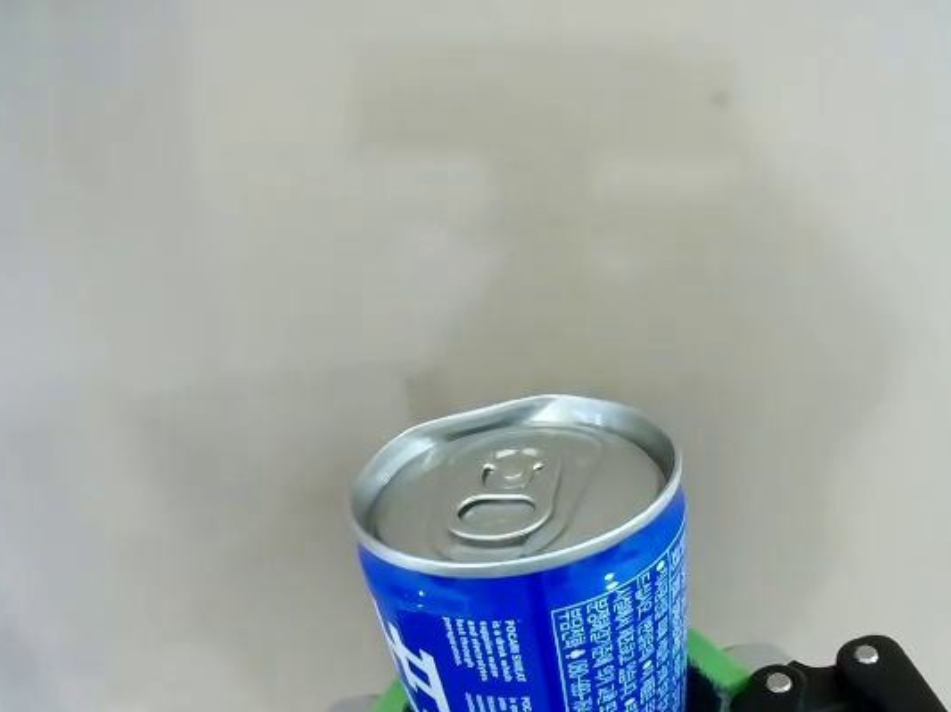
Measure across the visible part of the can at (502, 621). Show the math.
True size ≈ 4.9 cm
Edges: (383, 632), (686, 606)
Apparent size = √((686 - 383)² + (632 - 606)²) = 304 px
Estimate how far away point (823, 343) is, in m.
0.138
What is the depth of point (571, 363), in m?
0.138
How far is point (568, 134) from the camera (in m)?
0.118
